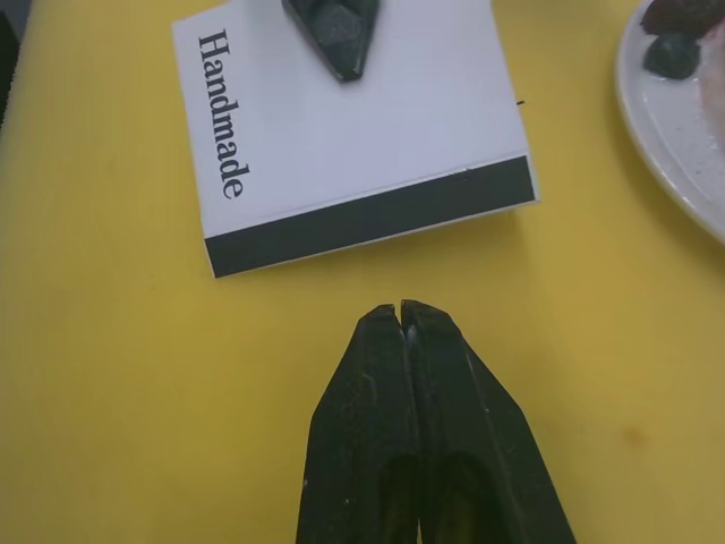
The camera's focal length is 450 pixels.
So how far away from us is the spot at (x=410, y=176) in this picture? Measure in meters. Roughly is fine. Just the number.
0.11
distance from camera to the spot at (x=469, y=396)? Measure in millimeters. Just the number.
67
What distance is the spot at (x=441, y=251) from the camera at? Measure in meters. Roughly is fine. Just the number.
0.12
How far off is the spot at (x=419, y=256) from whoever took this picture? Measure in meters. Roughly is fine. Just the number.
0.12
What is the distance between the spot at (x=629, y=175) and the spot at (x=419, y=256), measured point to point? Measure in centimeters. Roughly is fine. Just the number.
7
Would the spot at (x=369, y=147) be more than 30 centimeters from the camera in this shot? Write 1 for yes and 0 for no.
0
